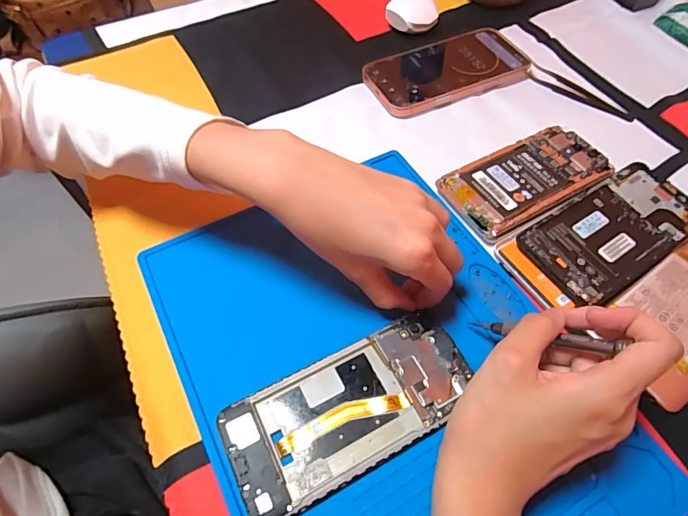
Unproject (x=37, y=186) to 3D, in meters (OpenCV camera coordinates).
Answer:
(-0.877, -0.207, 1.341)

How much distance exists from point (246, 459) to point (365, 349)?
94 mm

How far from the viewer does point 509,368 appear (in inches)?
8.20

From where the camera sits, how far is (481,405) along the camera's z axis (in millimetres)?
208

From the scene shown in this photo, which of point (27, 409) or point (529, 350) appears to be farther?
point (27, 409)

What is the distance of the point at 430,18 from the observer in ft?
1.601

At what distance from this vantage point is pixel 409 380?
27.2 cm

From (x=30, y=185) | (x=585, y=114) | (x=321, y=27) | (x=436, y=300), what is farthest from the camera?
(x=30, y=185)

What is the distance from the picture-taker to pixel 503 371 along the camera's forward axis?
20.9cm

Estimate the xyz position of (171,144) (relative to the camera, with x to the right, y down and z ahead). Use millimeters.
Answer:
(-100, -67, 268)

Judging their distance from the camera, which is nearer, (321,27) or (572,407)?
(572,407)

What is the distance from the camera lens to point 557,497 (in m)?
0.239

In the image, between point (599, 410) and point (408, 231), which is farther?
point (408, 231)

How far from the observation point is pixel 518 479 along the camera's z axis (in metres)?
0.199

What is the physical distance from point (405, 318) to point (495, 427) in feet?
0.350

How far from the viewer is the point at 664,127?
404mm

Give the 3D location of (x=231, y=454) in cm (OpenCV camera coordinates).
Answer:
(-6.2, 11.0, 25.3)

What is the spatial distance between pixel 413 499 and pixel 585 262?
20.0 cm

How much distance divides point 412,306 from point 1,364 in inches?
16.74

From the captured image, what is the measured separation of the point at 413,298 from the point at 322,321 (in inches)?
2.52

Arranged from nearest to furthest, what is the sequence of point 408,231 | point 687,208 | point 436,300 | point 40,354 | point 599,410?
1. point 599,410
2. point 408,231
3. point 436,300
4. point 687,208
5. point 40,354

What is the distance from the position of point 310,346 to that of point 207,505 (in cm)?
10.3

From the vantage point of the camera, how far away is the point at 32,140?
12.43 inches
